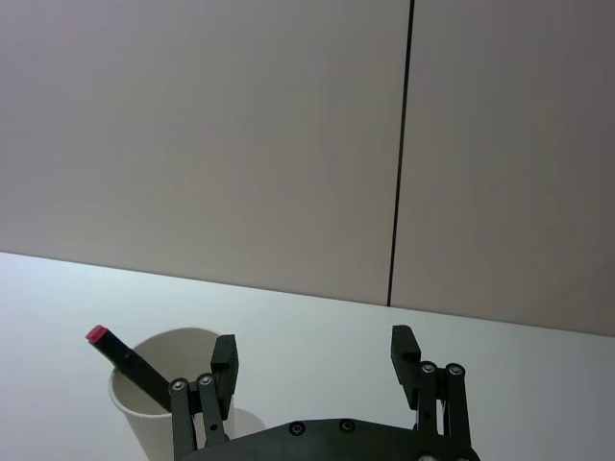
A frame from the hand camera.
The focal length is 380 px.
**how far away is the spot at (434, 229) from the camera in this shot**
45.1 centimetres.

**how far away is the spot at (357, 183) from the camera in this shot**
45.4 centimetres.

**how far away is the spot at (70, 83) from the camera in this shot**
49.4 centimetres.

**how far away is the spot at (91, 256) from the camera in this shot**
62.9 centimetres.

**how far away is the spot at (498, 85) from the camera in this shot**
36.7 centimetres.

